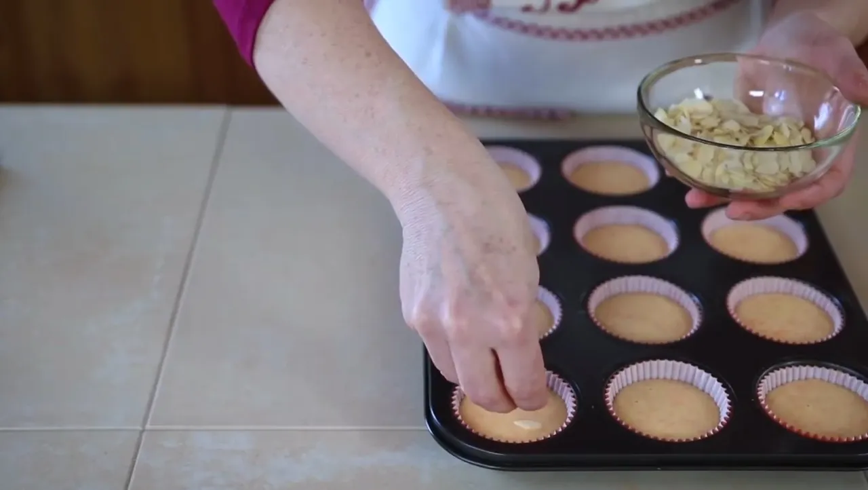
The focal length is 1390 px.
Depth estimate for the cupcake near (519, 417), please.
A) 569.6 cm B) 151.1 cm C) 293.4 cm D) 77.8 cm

D) 77.8 cm

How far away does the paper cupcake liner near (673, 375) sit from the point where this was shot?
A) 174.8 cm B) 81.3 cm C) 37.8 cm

B) 81.3 cm

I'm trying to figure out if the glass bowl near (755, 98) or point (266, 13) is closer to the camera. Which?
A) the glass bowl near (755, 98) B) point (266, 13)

B) point (266, 13)

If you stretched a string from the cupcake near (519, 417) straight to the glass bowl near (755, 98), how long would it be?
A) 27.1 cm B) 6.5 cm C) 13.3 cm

A) 27.1 cm

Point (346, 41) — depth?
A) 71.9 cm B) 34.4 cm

A) 71.9 cm

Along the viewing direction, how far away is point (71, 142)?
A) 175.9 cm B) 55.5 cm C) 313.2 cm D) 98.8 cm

D) 98.8 cm

